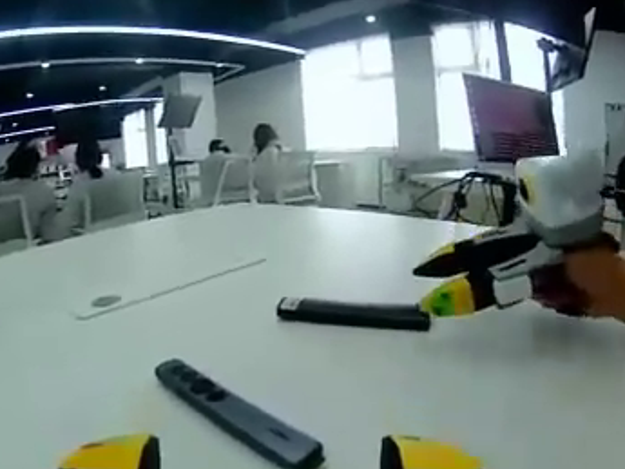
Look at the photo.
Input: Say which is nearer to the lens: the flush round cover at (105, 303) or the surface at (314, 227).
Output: The flush round cover at (105, 303) and the surface at (314, 227) differ in depth, and the closer of them is the flush round cover at (105, 303).
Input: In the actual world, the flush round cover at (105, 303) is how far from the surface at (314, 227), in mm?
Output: The segment joining the flush round cover at (105, 303) and the surface at (314, 227) has a length of 480 millimeters.
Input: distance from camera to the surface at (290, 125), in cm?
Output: The z-distance from the camera to the surface at (290, 125) is 588.4 centimeters.
